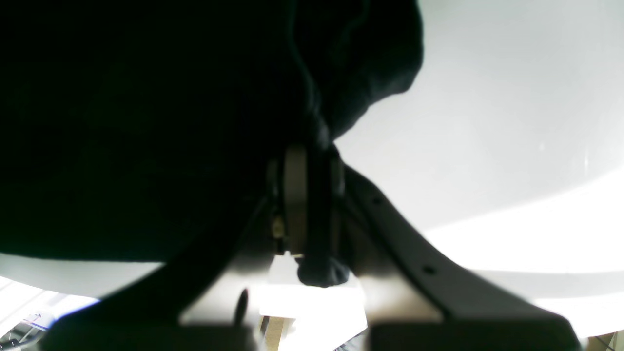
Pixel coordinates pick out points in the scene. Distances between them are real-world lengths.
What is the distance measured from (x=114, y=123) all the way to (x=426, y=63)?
0.16m

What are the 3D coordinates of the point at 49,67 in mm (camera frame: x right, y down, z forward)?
(-125, -51, 125)

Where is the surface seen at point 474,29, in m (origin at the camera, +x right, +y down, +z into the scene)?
(0.084, -0.076, 0.137)

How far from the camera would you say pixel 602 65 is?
140 millimetres

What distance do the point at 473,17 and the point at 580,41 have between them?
0.06 metres

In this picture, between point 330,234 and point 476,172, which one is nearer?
point 330,234

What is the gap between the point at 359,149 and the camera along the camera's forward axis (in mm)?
152

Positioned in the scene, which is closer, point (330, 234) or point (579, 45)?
point (330, 234)

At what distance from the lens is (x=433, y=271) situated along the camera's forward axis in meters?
0.06

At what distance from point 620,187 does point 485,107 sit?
0.328 ft

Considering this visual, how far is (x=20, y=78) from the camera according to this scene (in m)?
0.12

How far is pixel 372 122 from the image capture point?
0.15 m

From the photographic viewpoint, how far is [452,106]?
0.478 feet

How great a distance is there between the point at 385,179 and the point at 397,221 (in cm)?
8.6

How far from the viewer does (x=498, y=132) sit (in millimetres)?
149

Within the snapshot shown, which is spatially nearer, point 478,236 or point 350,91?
point 350,91

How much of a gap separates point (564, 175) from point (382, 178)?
107 mm

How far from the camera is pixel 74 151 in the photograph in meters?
0.13

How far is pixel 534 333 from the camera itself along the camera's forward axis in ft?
0.13

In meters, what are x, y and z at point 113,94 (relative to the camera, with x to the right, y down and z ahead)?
(-0.095, -0.039, 0.127)

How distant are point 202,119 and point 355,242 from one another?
0.308ft
